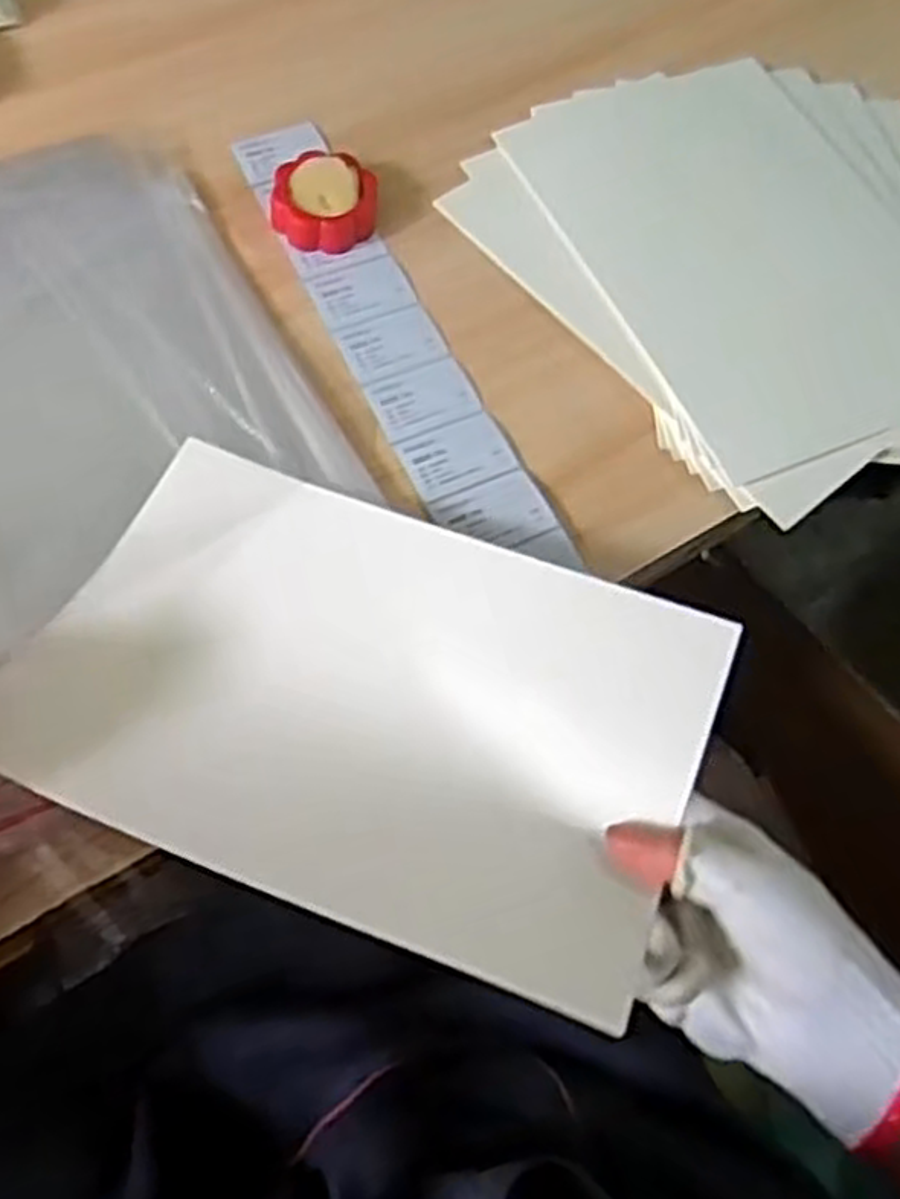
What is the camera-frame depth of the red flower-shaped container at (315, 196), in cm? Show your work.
Edges: (266, 203), (378, 203)
True span across the line of sight: about 6.9 cm
Span in the image = 378 - 266 = 112 px
Focal length: about 1070 px
Distance = focal length * true span / span in the image = 1070 * 6.9 / 112 = 65.9 cm
